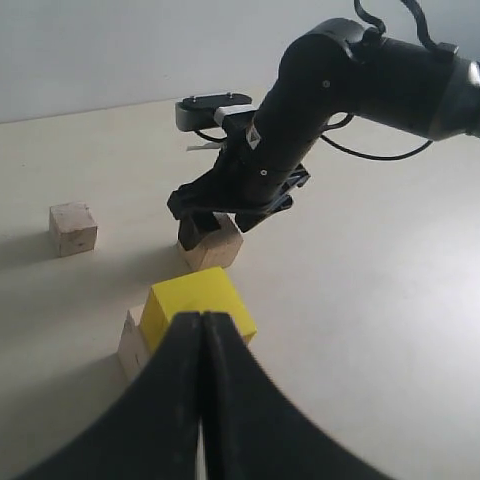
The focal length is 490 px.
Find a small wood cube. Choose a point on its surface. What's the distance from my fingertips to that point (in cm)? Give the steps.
Where the fingertips would meet: pixel (207, 348), depth ~ 12.0 cm
Small wood cube: pixel (73, 225), depth ~ 50.6 cm
Ahead = object depth - fingertip depth = 50.6 - 12.0 = 38.6 cm
Right of the fingertips ~ -13.3 cm
Down from the fingertips ~ -2.4 cm
Straight-line distance = sqrt(ahead**2 + right**2 + down**2) = sqrt(38.6**2 + (-13.3)**2 + (-2.4)**2) = 40.9 cm
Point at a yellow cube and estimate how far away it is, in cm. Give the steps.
Position in the image: (206, 290)
Edge pixels: (142, 314), (243, 304)
Size in the image = sqrt((243 - 142)**2 + (314 - 304)**2) = 101 px
True size ~ 7.9 cm
Depth = focal length * true size / size in the image = 490 * 7.9 / 101 = 38.3 cm
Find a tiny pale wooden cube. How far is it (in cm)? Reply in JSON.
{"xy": [135, 354], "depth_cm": 41.8}
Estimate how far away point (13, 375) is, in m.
0.434
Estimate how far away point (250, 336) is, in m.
0.361
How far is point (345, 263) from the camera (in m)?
0.622
